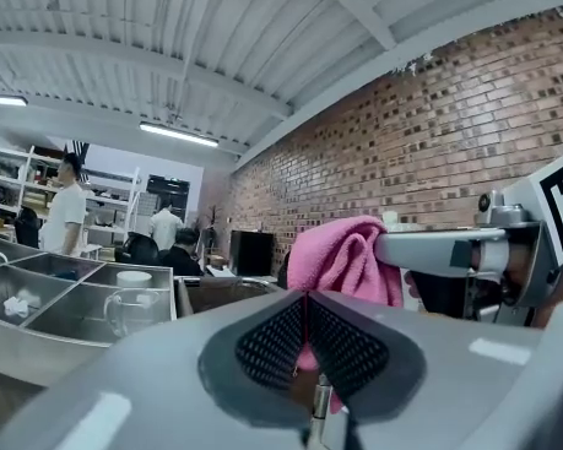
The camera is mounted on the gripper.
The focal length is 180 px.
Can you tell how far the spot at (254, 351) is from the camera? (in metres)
0.074m.
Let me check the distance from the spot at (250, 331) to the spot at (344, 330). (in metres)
0.042m.
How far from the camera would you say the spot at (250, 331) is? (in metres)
0.073m.
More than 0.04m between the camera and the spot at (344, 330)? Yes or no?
Yes.
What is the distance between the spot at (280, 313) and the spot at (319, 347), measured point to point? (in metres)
0.036m.
